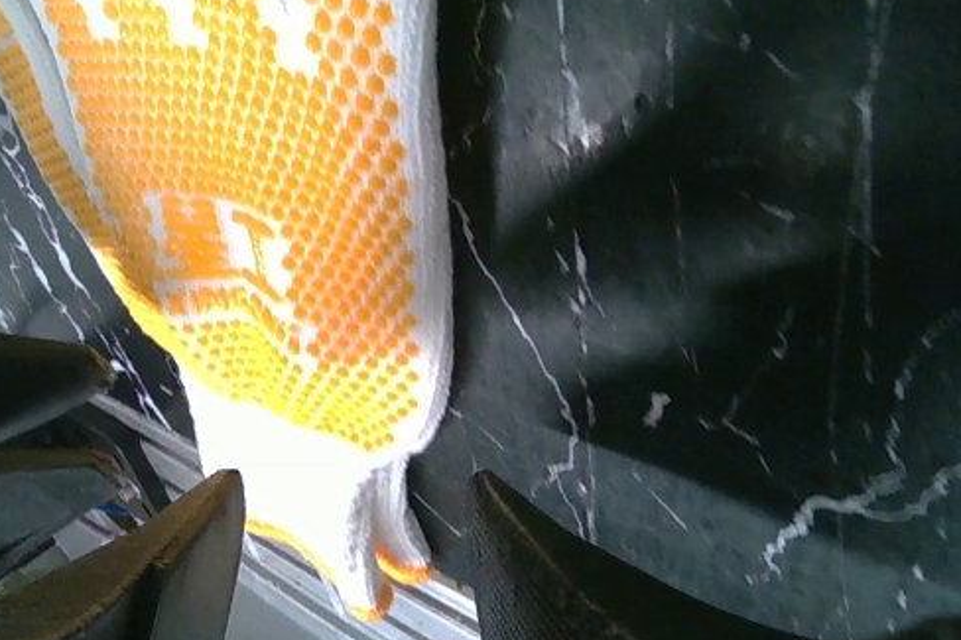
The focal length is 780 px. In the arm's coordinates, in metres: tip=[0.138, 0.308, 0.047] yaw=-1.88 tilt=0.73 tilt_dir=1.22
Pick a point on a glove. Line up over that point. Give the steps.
Glove: pixel (215, 71)
Where the gripper would land: (429, 420)
Error right in the picture ≈ -0.049 m
Error up in the picture ≈ 0.060 m
Picture right, in the arm's axes = (cos(yaw), sin(yaw)) = (cos(-1.88), sin(-1.88)) = (-0.304, -0.953)
Picture up, in the arm's axes = (-sin(yaw), cos(yaw)) = (0.953, -0.304)
Move = error right · picture right + error up · picture up = -0.049 · (-0.304, -0.953) + 0.060 · (0.953, -0.304) = (0.072, 0.028) m
Target = tip + move = (0.138, 0.308) + (0.072, 0.028) = (0.210, 0.336) m
Length of the move = √(0.072² + 0.028²) = 0.077 m
Lined up before the move (within 0.02 m)? 0.077 ≥ 0.02, so no
